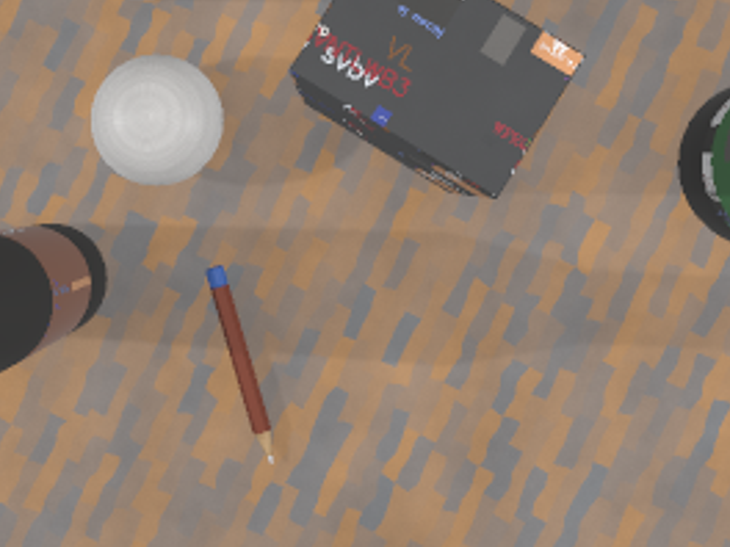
[request] Guess how far the spot at (510, 208) is from the lens. Use mm. Number only.
[reply] 607
[request] How far away does the spot at (493, 122) sit from the point where this was shot in mm? Number only.
[reply] 420
[request] At what distance from the camera does the ball located at (156, 120) appear in mm? Number only.
[reply] 533
